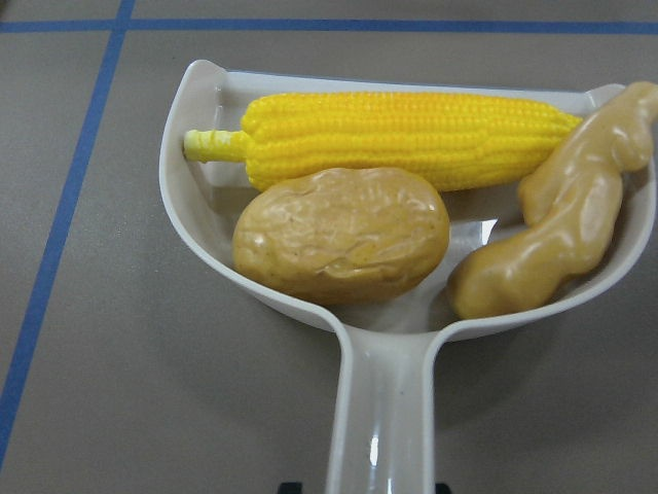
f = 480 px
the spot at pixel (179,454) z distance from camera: 21.5 cm
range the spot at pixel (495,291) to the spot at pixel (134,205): 19.4 cm
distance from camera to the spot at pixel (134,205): 26.6 cm
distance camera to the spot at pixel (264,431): 21.7 cm
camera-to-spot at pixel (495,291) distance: 19.9 cm
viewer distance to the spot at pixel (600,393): 21.7 cm
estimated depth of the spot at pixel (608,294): 23.5 cm
